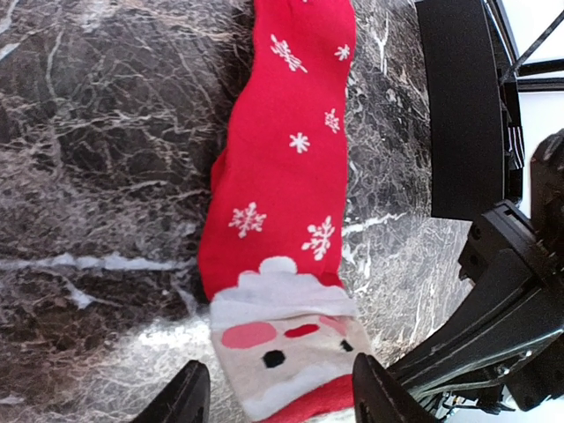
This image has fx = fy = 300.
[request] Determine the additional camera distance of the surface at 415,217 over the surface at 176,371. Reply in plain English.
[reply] Compared with the surface at 176,371, the surface at 415,217 is farther from the lens by 13.8 cm.
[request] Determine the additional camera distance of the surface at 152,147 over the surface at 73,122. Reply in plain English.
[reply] Compared with the surface at 73,122, the surface at 152,147 is farther from the lens by 2.1 cm.
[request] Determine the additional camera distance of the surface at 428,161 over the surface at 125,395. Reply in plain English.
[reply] Compared with the surface at 125,395, the surface at 428,161 is farther from the lens by 17.0 cm.
